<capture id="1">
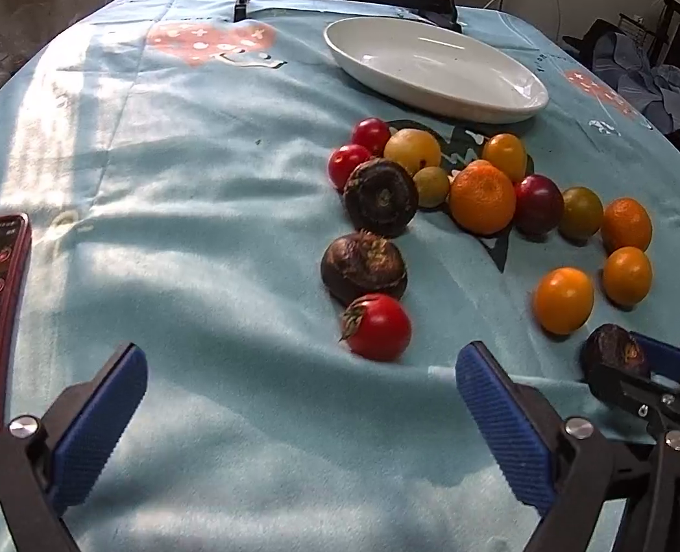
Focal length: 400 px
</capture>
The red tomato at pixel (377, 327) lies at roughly one hundred sixty-four millimetres from the camera.
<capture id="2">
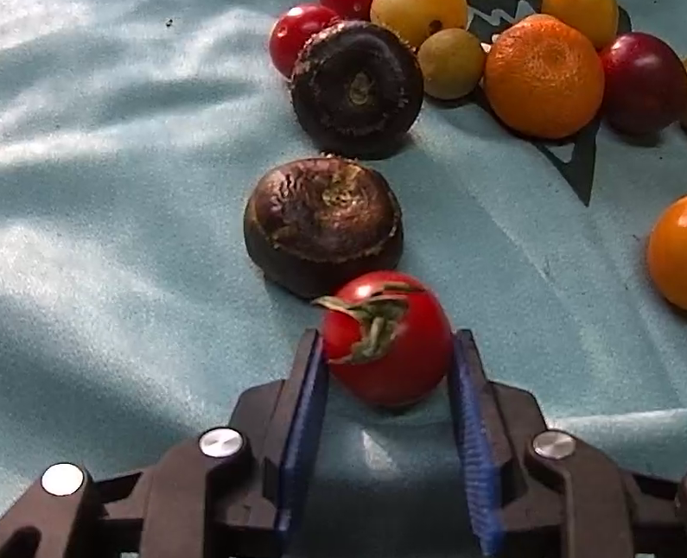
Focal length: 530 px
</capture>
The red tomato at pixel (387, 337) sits one hundred seven millimetres from the camera.
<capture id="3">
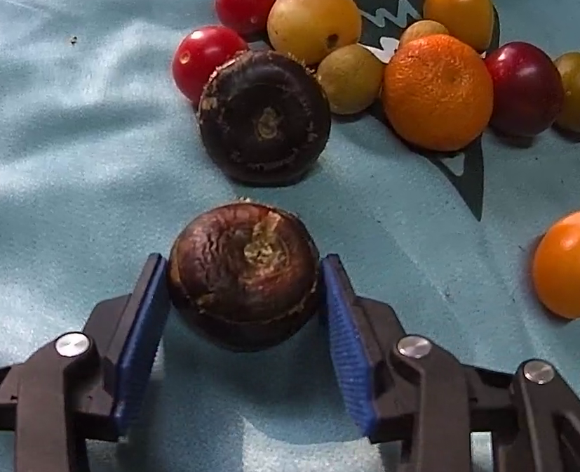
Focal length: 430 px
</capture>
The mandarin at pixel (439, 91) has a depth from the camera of one hundred forty millimetres.
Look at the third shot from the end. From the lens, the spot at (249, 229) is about two hundred nineteen millimetres away.
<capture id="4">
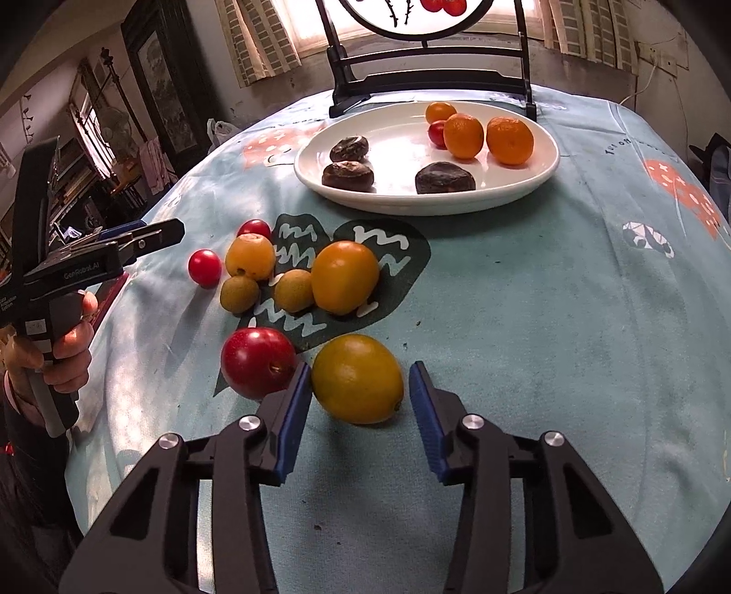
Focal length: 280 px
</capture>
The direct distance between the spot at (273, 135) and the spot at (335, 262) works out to three hundred ninety-seven millimetres.
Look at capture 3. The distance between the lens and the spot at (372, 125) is one hundred sixty-six millimetres.
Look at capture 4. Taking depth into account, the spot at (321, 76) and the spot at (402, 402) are one thousand three hundred fifty-three millimetres apart.
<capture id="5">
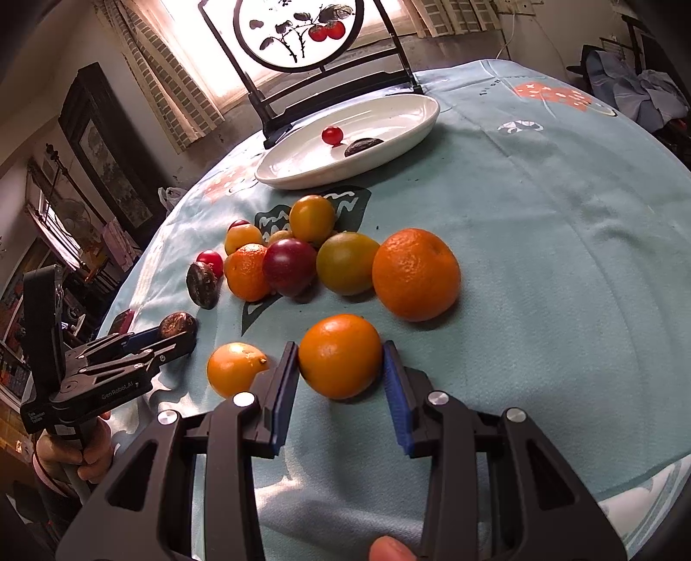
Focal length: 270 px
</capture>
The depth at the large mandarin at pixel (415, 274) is one hundred fourteen millimetres.
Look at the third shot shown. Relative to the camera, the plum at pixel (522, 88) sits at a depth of one hundred forty-six millimetres.
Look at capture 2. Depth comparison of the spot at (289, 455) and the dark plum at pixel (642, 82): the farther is the dark plum at pixel (642, 82).
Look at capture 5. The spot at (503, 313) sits one hundred fourteen millimetres from the camera.
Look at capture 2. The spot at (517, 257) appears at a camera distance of one hundred fifty-three millimetres.
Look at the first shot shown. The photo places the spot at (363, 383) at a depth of one hundred sixty-three millimetres.
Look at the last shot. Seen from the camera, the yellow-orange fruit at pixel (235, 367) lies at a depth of one hundred thirty-one millimetres.
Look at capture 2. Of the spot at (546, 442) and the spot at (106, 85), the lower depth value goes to the spot at (546, 442).
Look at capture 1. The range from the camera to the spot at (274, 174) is two hundred fifty-four millimetres.
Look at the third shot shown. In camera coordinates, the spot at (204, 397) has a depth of one hundred thirteen millimetres.
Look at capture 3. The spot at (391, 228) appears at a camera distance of one hundred forty-five millimetres.
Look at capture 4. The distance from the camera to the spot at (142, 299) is two hundred thirty-eight millimetres.
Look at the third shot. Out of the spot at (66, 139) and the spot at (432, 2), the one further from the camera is the spot at (432, 2).
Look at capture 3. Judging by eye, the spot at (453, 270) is one hundred forty millimetres from the camera.
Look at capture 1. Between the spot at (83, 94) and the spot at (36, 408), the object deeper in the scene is the spot at (83, 94).
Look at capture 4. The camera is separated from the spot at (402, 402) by one hundred twenty-six millimetres.
